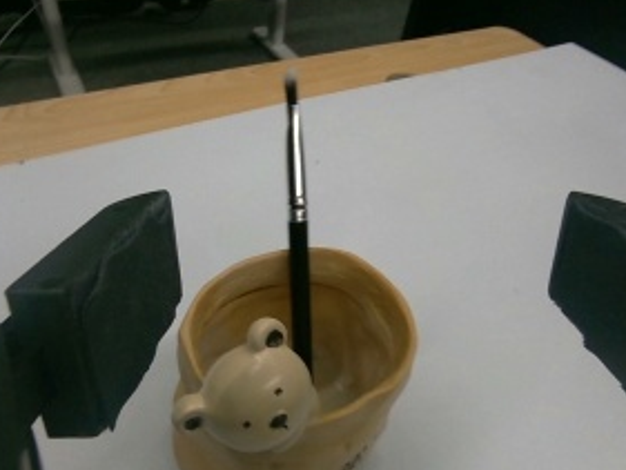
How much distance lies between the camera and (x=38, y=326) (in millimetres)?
67

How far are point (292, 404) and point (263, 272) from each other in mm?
67

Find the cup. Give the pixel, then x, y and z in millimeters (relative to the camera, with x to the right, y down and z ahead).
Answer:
(362, 361), at (20, 52, 196)

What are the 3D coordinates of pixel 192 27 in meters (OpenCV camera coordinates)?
(-0.467, -0.808, 1.895)

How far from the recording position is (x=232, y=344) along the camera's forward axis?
0.18 meters

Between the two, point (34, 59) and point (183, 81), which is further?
point (34, 59)

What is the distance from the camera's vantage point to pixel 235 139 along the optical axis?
1.156ft

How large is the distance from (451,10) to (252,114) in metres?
1.13

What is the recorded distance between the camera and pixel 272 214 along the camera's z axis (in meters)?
0.30

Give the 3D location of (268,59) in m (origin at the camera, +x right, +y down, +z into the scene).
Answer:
(-0.162, -0.647, 1.779)

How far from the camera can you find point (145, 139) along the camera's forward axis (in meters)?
0.34

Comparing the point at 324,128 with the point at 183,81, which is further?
the point at 183,81

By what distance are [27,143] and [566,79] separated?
1.673 feet

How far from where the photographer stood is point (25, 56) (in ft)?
5.35

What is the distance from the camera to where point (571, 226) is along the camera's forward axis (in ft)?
0.30

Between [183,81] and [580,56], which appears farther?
[580,56]

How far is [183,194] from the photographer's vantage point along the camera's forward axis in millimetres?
305

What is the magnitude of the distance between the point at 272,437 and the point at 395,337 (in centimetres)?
6.7
